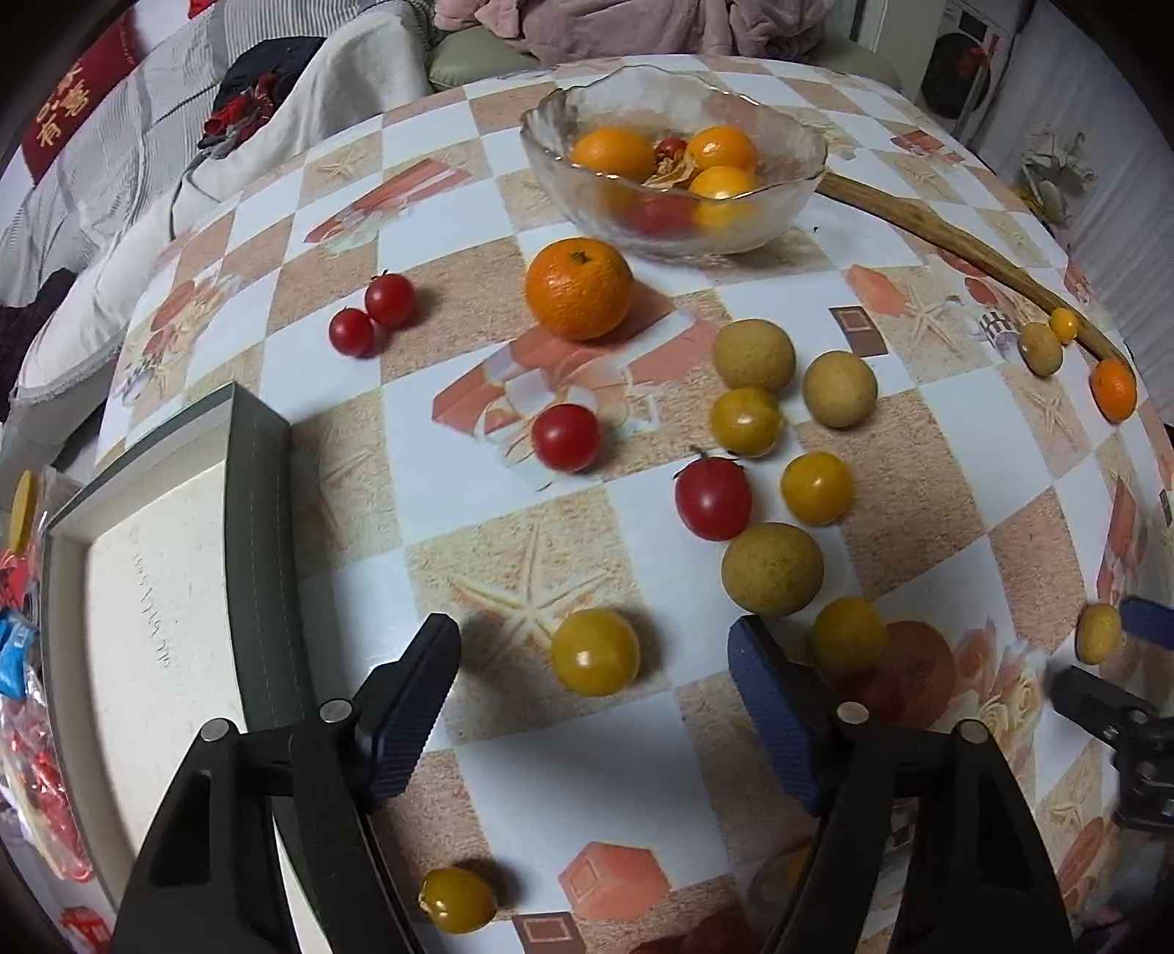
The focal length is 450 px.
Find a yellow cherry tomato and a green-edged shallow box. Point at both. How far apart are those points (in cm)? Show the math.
Yellow cherry tomato: pixel (595, 652), depth ≈ 10.4 cm
Green-edged shallow box: pixel (257, 558), depth ≈ 11.2 cm
Offset across the image ≈ 10.6 cm
Depth offset = 11.2 - 10.4 = 0.8 cm
Straight-line distance = sqrt(offset across the image^2 + depth offset^2) = sqrt(10.6^2 + 0.8^2) = 10.6 cm
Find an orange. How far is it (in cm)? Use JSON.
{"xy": [580, 288], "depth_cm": 13.0}
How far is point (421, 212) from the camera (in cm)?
18.9
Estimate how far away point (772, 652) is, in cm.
9.1
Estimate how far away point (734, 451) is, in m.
0.130
